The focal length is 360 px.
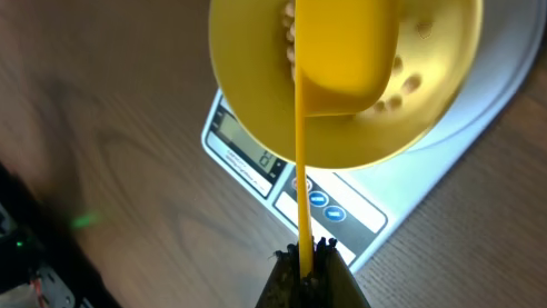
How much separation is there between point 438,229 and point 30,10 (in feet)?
1.493

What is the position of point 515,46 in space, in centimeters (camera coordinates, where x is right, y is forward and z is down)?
(10.5, 14.8, -4.7)

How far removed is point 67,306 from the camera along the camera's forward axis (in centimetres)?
42.4

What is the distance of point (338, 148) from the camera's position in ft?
0.536

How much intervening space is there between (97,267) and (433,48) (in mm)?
425

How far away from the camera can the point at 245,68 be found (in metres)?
0.187

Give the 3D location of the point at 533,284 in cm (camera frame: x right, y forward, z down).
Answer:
(14.6, 19.3, 7.3)

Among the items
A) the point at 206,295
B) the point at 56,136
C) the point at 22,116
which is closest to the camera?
the point at 206,295

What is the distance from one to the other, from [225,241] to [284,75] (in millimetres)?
171

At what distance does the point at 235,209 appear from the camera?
0.300 metres

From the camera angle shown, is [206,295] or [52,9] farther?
[52,9]

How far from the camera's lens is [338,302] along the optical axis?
0.065 meters

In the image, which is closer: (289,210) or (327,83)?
(327,83)

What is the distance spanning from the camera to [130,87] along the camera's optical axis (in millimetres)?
340

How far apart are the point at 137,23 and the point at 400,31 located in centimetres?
24.4

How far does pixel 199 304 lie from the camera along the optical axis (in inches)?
13.62

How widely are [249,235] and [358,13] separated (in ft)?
0.723

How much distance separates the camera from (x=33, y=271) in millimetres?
445

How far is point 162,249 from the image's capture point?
35.9 cm

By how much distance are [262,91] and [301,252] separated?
0.120 metres

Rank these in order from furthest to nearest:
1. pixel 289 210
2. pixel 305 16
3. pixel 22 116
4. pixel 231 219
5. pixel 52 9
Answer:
pixel 22 116 → pixel 52 9 → pixel 231 219 → pixel 289 210 → pixel 305 16

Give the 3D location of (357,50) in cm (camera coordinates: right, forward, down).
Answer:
(2.7, 11.5, -3.4)
